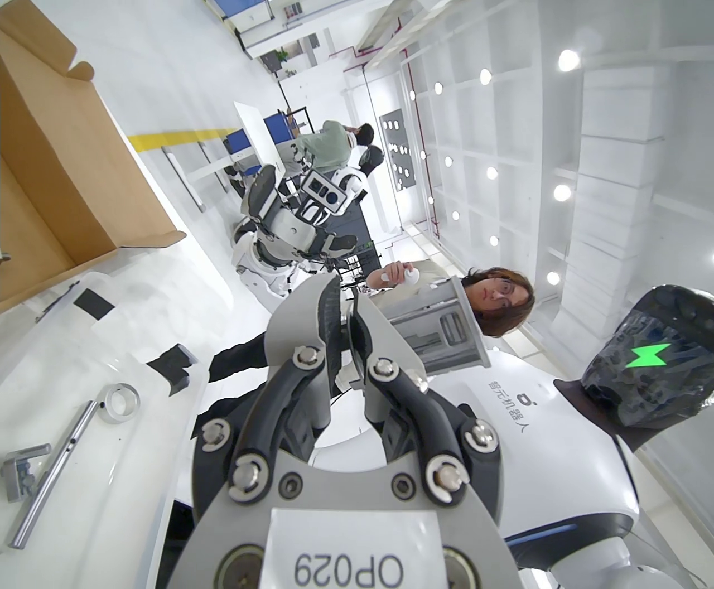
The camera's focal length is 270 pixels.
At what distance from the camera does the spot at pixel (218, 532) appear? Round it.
roughly 5 centimeters

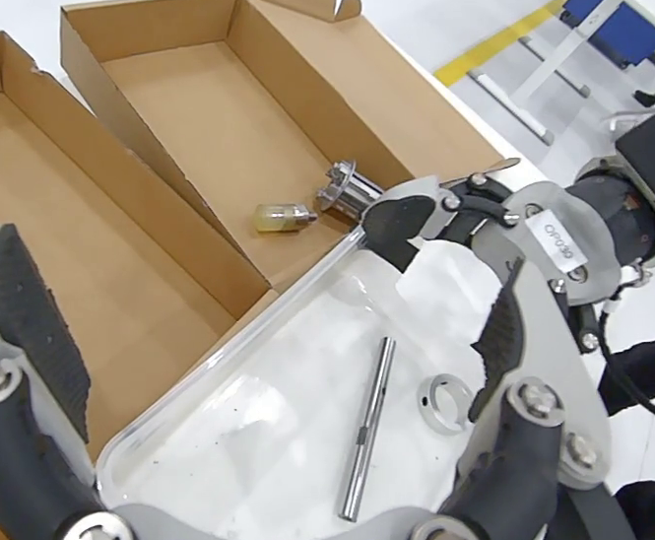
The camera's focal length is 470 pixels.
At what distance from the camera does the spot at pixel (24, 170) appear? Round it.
roughly 35 centimeters

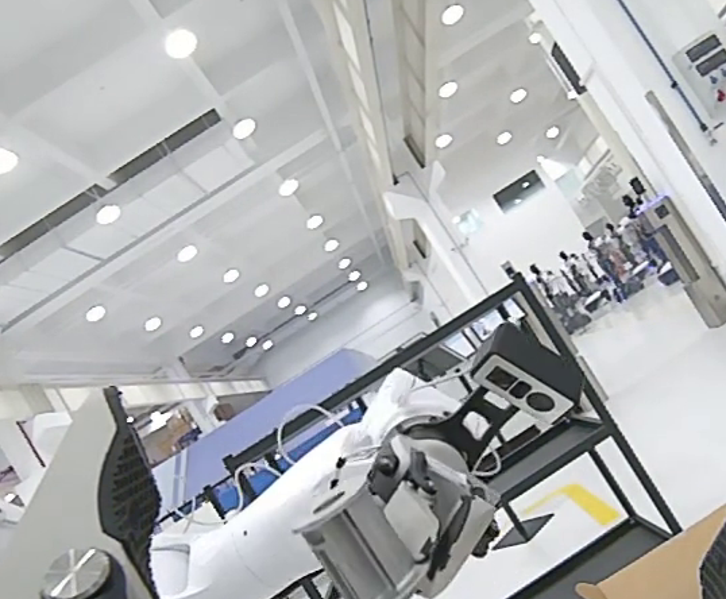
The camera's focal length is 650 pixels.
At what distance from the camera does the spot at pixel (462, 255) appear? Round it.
roughly 577 centimeters

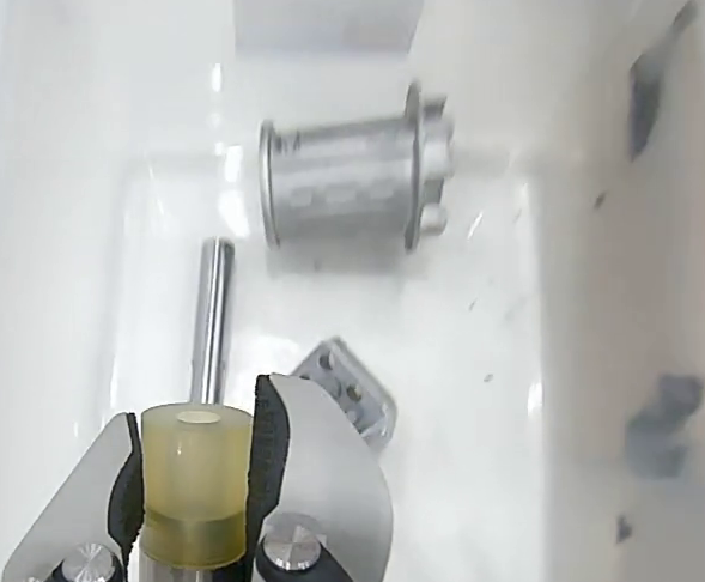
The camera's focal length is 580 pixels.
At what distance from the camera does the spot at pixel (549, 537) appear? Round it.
roughly 22 centimeters

